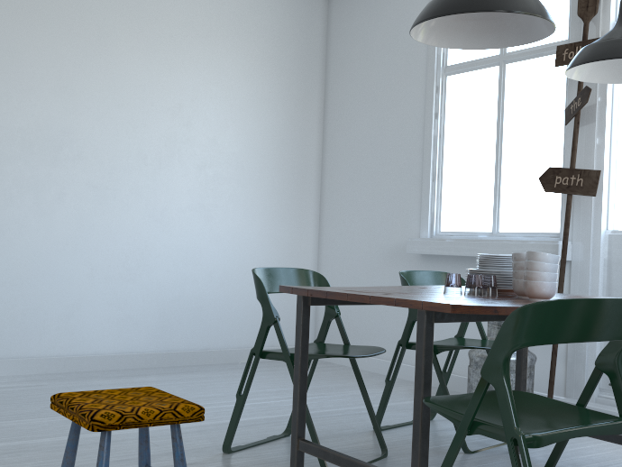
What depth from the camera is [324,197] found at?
799 centimetres

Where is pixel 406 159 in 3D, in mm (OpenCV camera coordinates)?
(828, -650, 7090)

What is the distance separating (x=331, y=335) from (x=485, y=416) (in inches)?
203

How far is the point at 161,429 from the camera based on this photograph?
4645 mm

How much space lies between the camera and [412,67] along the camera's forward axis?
7.08 meters

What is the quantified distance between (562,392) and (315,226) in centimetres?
309

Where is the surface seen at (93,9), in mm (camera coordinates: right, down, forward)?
(-1811, -1863, 6580)

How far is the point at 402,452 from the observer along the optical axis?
4.44 m

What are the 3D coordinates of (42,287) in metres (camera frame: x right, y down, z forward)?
(-2.17, 0.43, 6.34)

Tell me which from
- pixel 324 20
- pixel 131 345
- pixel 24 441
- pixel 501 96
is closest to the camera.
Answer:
pixel 24 441

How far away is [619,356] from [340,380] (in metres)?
4.01

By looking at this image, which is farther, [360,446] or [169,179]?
[169,179]

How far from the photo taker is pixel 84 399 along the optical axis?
106 inches

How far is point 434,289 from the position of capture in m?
4.07

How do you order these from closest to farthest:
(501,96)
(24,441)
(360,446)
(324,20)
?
(24,441)
(360,446)
(501,96)
(324,20)

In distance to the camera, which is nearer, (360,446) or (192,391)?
(360,446)

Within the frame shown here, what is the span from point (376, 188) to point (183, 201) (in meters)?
1.76

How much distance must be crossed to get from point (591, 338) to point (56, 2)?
5.31 metres

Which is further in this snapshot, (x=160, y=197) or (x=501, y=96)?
(x=160, y=197)

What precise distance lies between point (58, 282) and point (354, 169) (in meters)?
2.94

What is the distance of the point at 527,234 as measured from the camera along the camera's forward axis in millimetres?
6095

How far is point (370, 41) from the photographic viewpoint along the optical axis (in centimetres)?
754

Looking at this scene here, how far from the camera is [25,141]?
6243 mm
